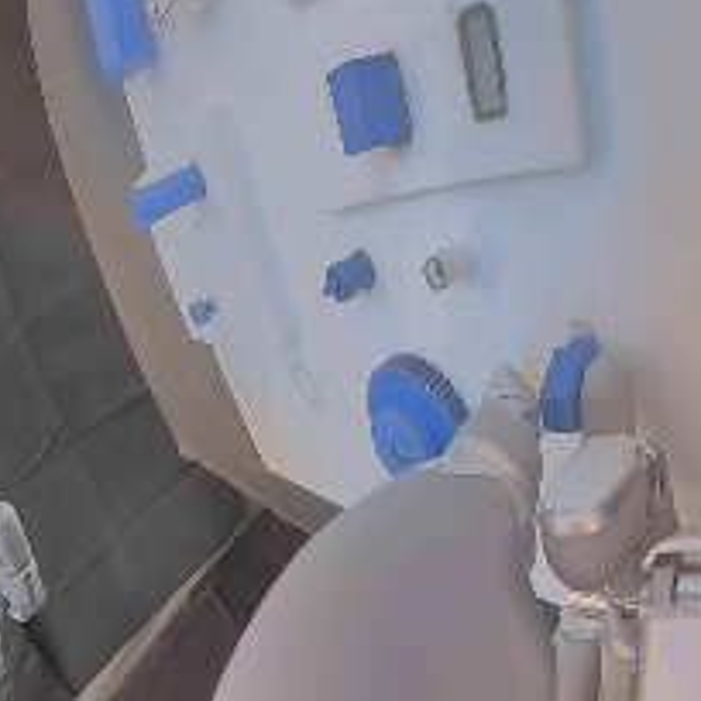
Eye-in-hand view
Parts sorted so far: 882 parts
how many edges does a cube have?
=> A cube has 12 edges.
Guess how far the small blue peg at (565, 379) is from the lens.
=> About 11.9 centimeters.
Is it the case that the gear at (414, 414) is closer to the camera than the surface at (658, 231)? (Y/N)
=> N.
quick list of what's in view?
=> blue gear, blue block, blue cylinder, small blue parts, small whitish cylinder, grey slotted part, gripper, floor tiles
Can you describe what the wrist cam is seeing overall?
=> A light-coloured table with a curved edge holds several blue parts, including a toothed wheel, a block and some smaller pieces. Grey gripper fingers reach in from the bottom, with a blue piece by one fingertip. Dark floor tiles show past the table edge on the left.
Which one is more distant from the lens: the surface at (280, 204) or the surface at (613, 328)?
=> The surface at (280, 204).
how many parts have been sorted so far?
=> 882 parts
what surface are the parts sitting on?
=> a white tabletop
